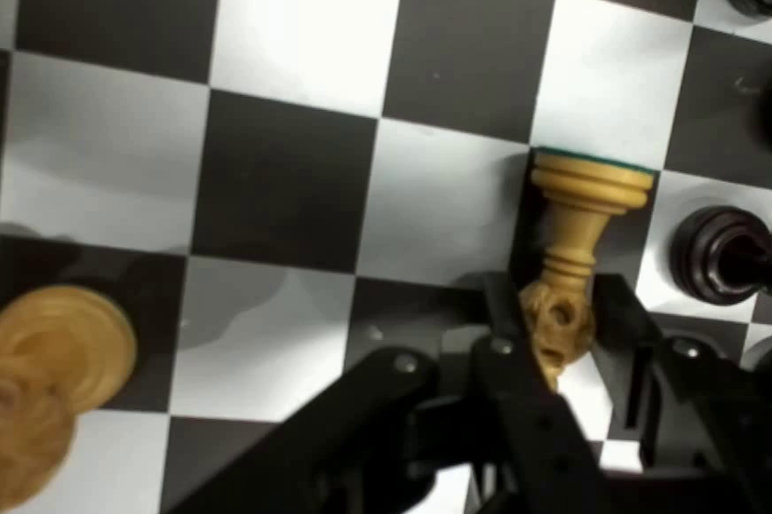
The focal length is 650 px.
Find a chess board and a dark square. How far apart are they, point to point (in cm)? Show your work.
Chess board: at (251, 103), depth ≈ 15.1 cm
Dark square: at (473, 21), depth ≈ 16.0 cm
Gap in the image plane ≈ 5.6 cm
Depth gap = 16.0 - 15.1 = 0.9 cm
Total distance = √(gap in the image plane² + depth gap²) = √(5.6² + 0.9²) = 5.7 cm
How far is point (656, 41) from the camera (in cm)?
17.3
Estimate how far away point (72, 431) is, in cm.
11.0
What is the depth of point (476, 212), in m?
0.169
